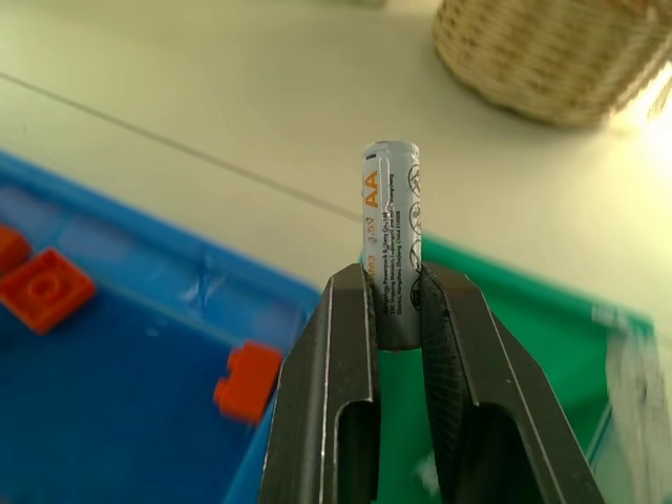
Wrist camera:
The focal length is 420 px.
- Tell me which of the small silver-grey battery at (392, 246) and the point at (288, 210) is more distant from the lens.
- The point at (288, 210).
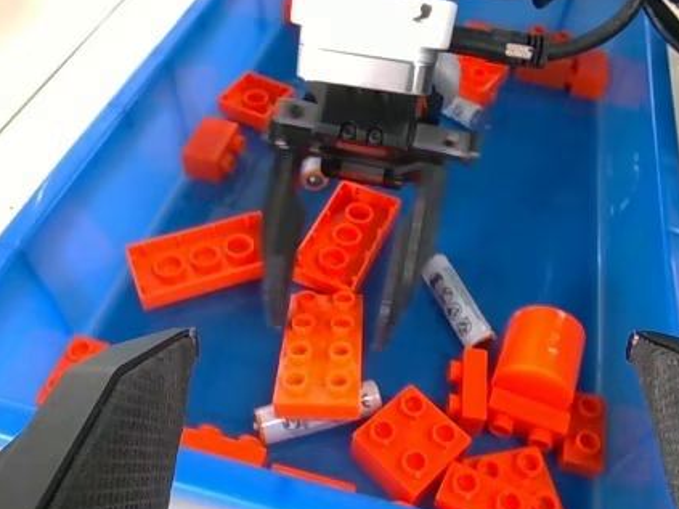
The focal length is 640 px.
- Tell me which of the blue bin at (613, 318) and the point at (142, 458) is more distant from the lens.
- The blue bin at (613, 318).
